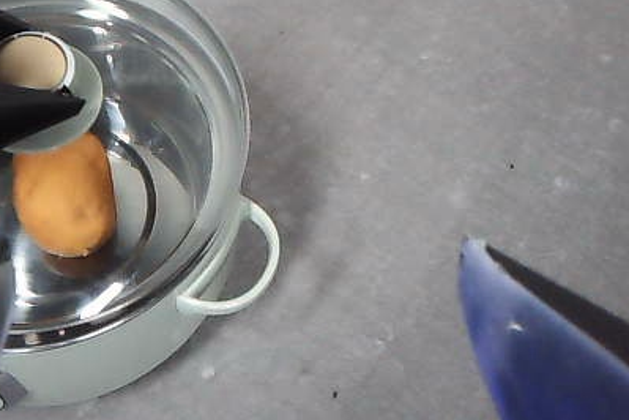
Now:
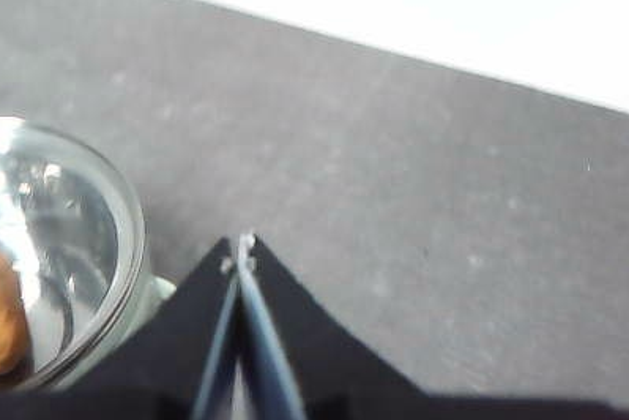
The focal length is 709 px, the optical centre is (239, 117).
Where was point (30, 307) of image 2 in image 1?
[116, 179]
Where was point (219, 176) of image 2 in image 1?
[309, 47]
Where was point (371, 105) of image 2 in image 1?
out of view
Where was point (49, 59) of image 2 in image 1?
out of view
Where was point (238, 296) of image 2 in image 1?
on the gripper
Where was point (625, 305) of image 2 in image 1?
out of view
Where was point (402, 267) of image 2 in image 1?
[484, 179]
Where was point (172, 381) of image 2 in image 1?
on the gripper
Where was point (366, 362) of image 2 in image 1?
on the gripper
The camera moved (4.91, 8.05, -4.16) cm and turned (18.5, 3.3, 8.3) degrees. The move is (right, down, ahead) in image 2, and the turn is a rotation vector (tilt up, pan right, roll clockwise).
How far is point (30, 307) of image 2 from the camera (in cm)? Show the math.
Match in image 1: (116, 179)
Lens distortion: small
Corrected for the turn = (116, 179) rotated by (-18.5, -3.3, -8.3) degrees = (89, 450)
Shift in y = 450 − 307 = 143 px
Pixels from centre = 450 − 117 = 333 px
Depth = (focal length × move down − pixels from centre × move ahead) ÷ shift = (709 × 8.05 − 333 × (-4.16)) ÷ 143 = (5707.45 − (-1385.28)) ÷ 143 = 7092.73 ÷ 143 = 49.6 cm
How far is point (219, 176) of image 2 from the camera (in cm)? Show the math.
Match in image 1: (309, 47)
Lens distortion: small
Corrected for the turn = (309, 47) rotated by (-18.5, -3.3, -8.3) degrees = (275, 271)
Shift in y = 271 − 176 = 95 px
Pixels from centre = 271 − 117 = 154 px
Depth = (focal length × move down − pixels from centre × move ahead) ÷ shift = (709 × 8.05 − 154 × (-4.16)) ÷ 95 = (5707.45 − (-640.64)) ÷ 95 = 6348.09 ÷ 95 = 66.8 cm
